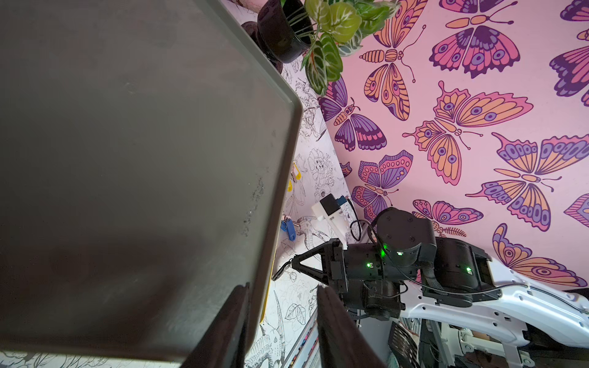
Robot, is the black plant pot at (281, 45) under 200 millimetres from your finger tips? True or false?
False.

